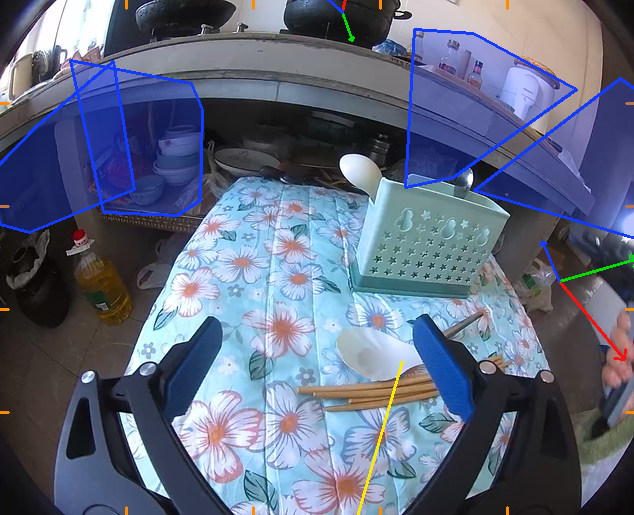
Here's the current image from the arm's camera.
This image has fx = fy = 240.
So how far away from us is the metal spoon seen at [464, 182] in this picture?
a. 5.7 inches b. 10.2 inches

b. 10.2 inches

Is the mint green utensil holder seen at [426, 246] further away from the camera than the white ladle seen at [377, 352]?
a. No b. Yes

b. Yes

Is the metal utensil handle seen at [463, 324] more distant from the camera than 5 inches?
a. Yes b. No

a. Yes

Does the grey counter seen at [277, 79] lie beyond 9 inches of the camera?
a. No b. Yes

b. Yes

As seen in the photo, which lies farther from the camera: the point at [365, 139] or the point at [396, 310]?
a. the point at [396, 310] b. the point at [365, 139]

b. the point at [365, 139]

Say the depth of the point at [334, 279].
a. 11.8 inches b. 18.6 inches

a. 11.8 inches

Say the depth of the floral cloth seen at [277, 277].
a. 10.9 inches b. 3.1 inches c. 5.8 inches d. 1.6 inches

a. 10.9 inches

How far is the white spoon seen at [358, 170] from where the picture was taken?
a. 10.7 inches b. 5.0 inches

a. 10.7 inches

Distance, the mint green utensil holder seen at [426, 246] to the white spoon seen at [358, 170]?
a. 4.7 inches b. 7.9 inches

a. 4.7 inches

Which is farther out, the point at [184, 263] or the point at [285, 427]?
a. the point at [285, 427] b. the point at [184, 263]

b. the point at [184, 263]

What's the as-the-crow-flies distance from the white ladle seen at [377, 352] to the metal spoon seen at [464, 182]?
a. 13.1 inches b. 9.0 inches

b. 9.0 inches

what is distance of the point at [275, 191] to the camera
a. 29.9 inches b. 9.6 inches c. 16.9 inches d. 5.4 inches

c. 16.9 inches

